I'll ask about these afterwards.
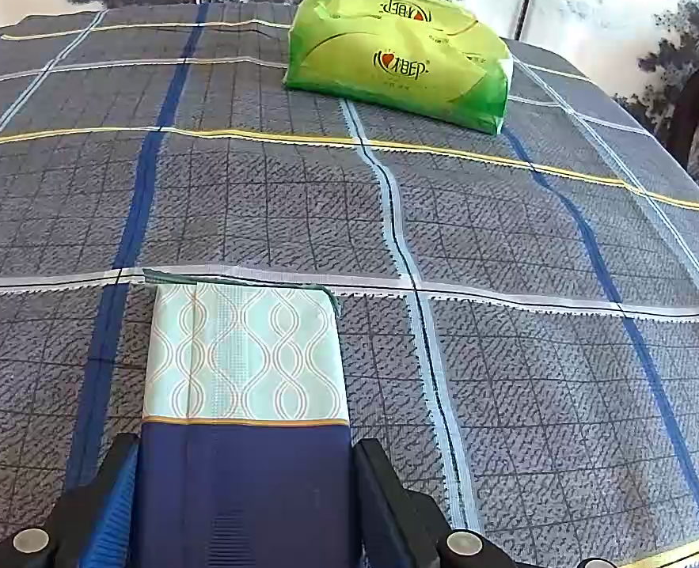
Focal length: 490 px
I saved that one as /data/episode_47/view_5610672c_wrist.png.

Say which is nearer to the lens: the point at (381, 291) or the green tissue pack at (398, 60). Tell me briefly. That's the point at (381, 291).
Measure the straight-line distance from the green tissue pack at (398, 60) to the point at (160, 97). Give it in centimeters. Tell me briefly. Somewhere around 13.9 centimeters.
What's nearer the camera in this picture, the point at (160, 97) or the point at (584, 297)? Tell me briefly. the point at (584, 297)
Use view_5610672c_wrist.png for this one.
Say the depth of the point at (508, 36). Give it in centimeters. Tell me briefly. Roughly 68.9 centimeters from the viewpoint.
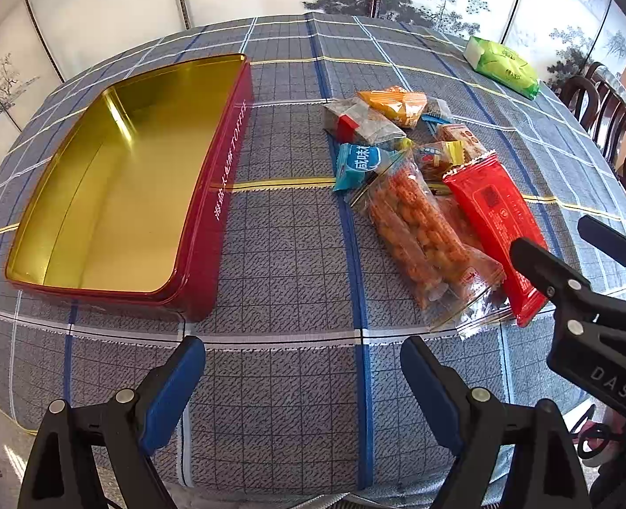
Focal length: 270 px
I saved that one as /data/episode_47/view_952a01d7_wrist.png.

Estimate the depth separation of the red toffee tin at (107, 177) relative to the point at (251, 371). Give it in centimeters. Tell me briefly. Depth difference is 5.8 centimeters.
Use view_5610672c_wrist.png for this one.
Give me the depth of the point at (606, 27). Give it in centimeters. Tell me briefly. About 68.6 centimeters from the camera.
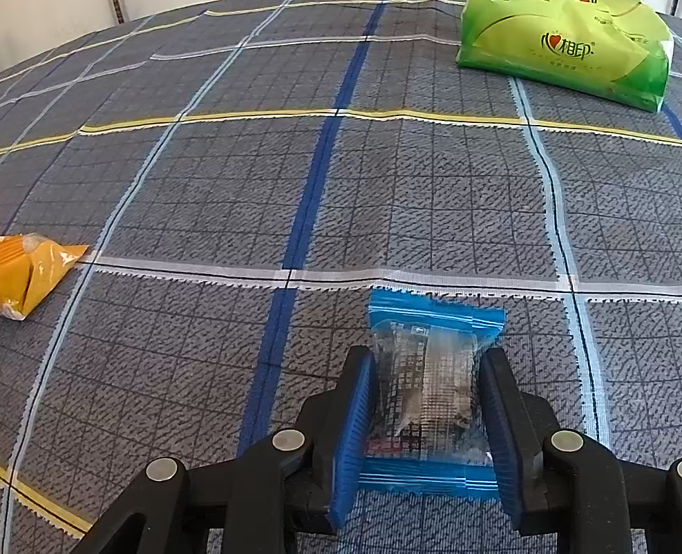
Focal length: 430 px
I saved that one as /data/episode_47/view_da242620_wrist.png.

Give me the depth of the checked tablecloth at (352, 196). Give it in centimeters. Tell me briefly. Somewhere near 17.9 centimeters.
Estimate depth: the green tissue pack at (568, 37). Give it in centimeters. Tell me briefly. Estimated at 18.7 centimeters.
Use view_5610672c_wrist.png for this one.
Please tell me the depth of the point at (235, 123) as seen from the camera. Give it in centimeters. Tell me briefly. It's about 24.3 centimeters away.
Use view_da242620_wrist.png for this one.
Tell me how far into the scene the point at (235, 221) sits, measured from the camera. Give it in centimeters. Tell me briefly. Maybe 17.9 centimeters.
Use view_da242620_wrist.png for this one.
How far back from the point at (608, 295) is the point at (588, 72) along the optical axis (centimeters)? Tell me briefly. Just about 6.3 centimeters.
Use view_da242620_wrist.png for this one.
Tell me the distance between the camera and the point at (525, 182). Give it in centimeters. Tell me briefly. The point at (525, 182) sits about 17.0 centimeters away.
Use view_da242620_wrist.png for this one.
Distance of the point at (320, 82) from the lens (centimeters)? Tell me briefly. The camera is 24.6 centimeters from the point at (320, 82).
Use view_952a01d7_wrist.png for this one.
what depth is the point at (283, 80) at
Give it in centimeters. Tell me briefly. Roughly 25.6 centimeters from the viewpoint.
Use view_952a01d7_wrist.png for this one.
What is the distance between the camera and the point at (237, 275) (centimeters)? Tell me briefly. That's 15.8 centimeters.
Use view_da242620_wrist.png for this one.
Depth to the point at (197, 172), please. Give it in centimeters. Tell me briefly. I'd estimate 20.5 centimeters.
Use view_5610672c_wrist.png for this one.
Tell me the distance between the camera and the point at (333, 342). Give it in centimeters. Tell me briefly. The depth is 13.5 centimeters.
